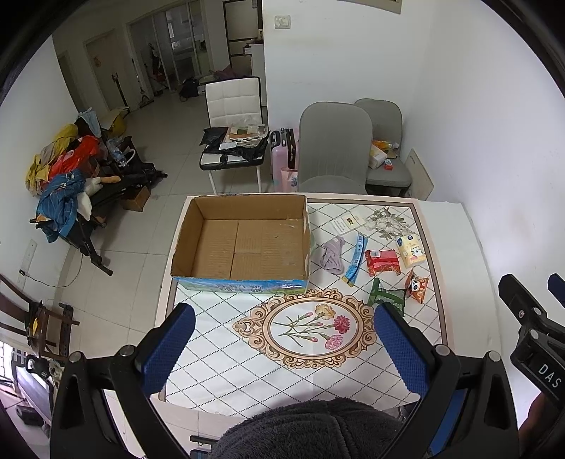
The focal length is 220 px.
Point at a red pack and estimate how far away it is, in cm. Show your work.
Pixel: (382, 262)
Edges: (382, 249), (383, 272)
Size in the image = √((383 − 382)² + (272 − 249)²) = 23 px
Actual size ≈ 6.6 cm
Depth = focal length × actual size / size in the image = 220 × 6.6 / 23 = 63.1 cm
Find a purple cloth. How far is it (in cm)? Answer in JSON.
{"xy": [332, 252], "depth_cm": 62.4}
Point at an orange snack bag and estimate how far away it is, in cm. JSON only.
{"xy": [417, 286], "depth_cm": 51.6}
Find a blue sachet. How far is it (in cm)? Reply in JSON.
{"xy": [356, 259], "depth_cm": 58.7}
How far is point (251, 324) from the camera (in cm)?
52.4
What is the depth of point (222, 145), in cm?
134.3
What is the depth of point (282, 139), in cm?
129.1
